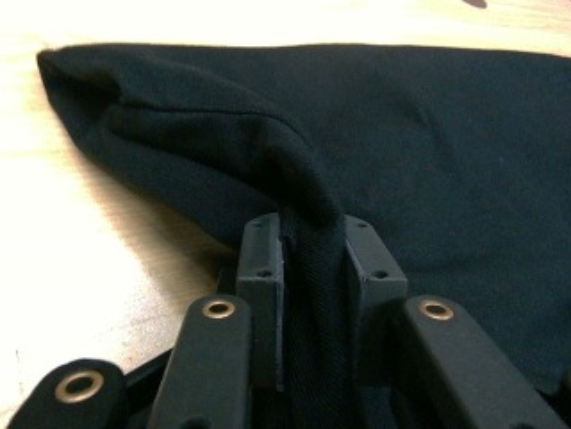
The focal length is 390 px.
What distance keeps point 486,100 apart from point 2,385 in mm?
312

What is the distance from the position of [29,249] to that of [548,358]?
0.679ft

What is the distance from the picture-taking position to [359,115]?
206mm

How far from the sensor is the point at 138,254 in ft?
0.445

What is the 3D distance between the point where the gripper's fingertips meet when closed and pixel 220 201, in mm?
29

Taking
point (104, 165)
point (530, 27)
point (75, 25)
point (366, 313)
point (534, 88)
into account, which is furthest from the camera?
point (530, 27)

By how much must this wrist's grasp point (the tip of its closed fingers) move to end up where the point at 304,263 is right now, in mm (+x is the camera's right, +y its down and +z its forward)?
(1, 4, -22)

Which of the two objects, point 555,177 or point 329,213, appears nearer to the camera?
point 329,213

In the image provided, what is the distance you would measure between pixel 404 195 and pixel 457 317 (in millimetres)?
130

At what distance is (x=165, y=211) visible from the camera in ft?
0.476

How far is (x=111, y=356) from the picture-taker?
0.115m

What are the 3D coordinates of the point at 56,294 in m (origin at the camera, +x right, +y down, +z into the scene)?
(-0.073, 0.025, 0.119)

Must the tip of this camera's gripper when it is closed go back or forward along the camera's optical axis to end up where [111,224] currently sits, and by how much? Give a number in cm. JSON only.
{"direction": "forward", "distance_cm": 2.5}

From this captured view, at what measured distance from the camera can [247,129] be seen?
0.121 m

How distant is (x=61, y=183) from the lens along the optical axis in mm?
141

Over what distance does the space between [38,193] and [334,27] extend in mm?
230

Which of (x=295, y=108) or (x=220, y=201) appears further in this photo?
(x=295, y=108)

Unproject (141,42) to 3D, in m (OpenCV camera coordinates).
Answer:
(-0.076, -0.092, 0.201)

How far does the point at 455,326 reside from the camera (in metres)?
0.066

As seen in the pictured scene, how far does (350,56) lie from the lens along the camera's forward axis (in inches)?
9.11

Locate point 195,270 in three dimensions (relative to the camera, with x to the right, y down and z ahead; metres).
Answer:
(-0.032, 0.020, 0.137)

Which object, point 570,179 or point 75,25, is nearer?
point 75,25

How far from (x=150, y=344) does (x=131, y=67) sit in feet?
0.326

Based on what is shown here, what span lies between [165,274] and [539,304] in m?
0.169

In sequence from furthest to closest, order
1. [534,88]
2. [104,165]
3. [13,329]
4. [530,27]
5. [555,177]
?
[530,27]
[534,88]
[555,177]
[104,165]
[13,329]

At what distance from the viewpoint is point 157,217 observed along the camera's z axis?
145 mm

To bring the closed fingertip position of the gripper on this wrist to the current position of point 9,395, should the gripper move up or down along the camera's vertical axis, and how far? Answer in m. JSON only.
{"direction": "down", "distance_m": 0.042}
